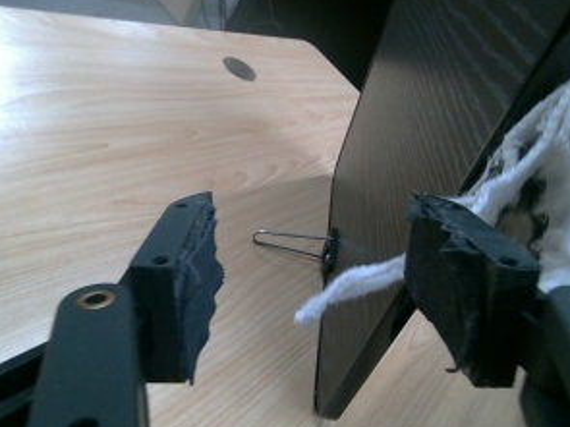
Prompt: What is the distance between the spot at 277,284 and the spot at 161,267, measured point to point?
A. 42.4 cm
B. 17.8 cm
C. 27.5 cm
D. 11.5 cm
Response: C

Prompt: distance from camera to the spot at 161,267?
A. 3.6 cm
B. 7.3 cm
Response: B

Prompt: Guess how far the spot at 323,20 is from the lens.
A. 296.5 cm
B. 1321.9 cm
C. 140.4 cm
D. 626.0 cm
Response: C

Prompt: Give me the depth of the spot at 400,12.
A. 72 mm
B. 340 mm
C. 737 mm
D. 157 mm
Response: B

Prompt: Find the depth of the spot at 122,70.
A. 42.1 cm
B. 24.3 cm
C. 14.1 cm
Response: A

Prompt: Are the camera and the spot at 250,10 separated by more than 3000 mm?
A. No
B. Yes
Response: A

